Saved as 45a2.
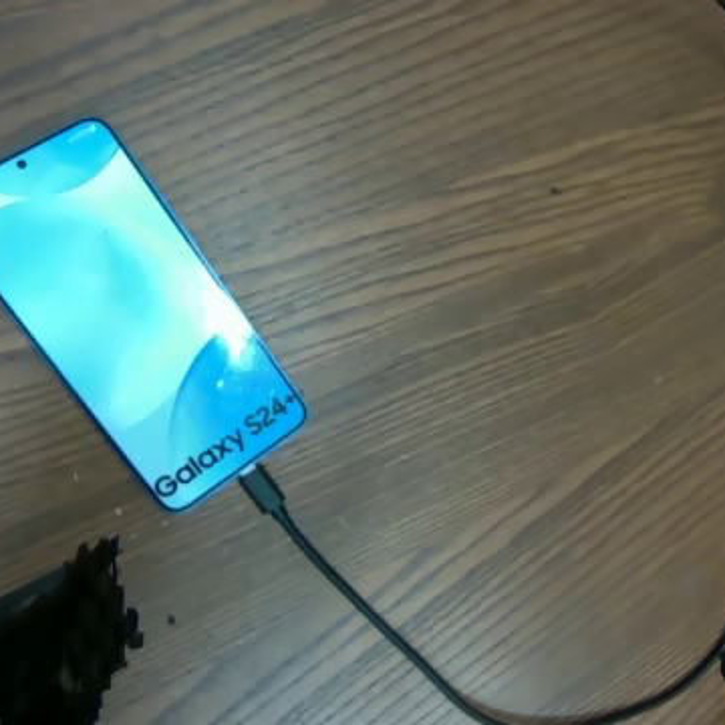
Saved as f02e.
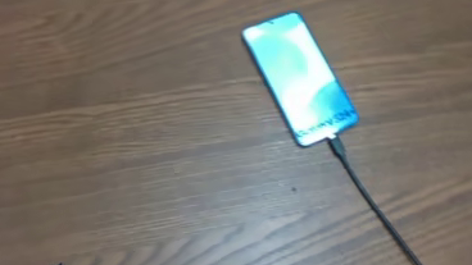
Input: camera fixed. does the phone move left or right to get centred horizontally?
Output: Left.
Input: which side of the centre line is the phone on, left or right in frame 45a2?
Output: Left.
